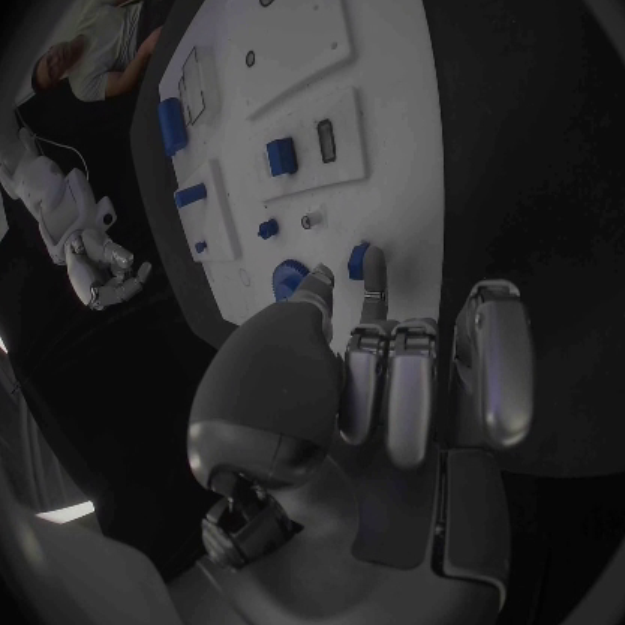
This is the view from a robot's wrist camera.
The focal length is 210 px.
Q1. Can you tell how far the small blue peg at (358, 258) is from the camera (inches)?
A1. Approximately 5.6 in.

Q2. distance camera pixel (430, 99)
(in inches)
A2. Approximately 3.2 in.

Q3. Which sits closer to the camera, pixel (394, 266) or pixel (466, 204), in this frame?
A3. Pixel (466, 204).

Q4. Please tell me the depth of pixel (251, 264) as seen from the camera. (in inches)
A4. Approximately 10.4 in.

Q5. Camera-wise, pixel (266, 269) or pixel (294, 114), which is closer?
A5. Pixel (294, 114).

